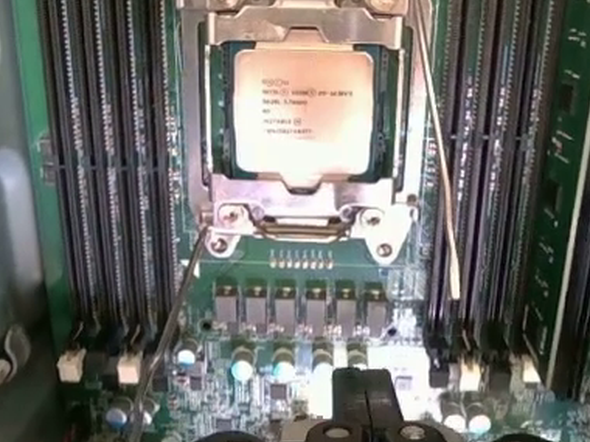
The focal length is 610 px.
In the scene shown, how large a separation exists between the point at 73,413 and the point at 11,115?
0.117 metres

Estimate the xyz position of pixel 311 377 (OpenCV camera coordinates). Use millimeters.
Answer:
(6, 58, 227)

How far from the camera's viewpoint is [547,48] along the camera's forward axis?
0.586 feet

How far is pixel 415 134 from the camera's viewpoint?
19.3cm

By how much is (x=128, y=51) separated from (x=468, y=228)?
12.3 cm

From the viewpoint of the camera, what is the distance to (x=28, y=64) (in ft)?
0.634

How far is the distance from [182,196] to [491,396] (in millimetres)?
135

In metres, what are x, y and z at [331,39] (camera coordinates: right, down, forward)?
(0.011, -0.054, 0.179)

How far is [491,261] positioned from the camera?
8.11 inches

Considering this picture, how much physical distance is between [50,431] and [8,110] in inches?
4.69

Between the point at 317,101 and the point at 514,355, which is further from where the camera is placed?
the point at 514,355

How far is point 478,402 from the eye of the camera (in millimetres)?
228

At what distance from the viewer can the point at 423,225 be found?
20.5cm

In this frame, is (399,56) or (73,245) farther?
(73,245)

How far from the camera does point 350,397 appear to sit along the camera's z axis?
0.428 feet

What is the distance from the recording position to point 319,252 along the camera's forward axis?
210 millimetres

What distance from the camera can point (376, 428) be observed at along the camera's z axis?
0.116 metres

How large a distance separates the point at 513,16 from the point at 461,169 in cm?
5.0

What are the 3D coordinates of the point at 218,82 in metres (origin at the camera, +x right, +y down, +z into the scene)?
(-0.024, -0.044, 0.192)

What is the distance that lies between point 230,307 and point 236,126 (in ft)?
0.209

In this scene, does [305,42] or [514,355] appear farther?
[514,355]
